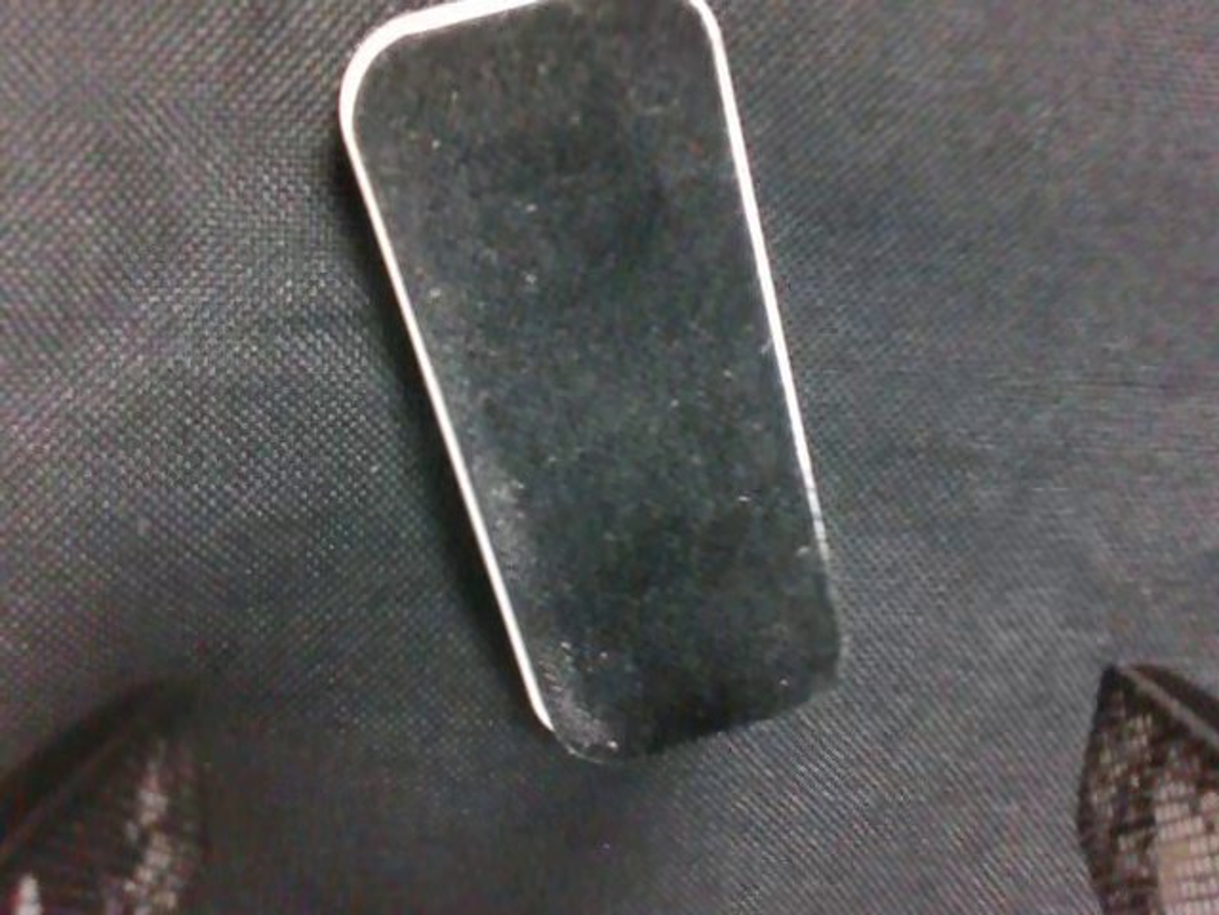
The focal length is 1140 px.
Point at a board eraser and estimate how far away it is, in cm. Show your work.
Position in the image: (547, 147)
Edges: (434, 402), (780, 329)
Size in the image = sqrt((780 - 434)**2 + (402 - 329)**2) = 354 px
True size ~ 5.5 cm
Distance = focal length * true size / size in the image = 1140 * 5.5 / 354 = 17.7 cm
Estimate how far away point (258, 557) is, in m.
0.208
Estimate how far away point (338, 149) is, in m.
0.190
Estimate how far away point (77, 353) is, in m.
0.192
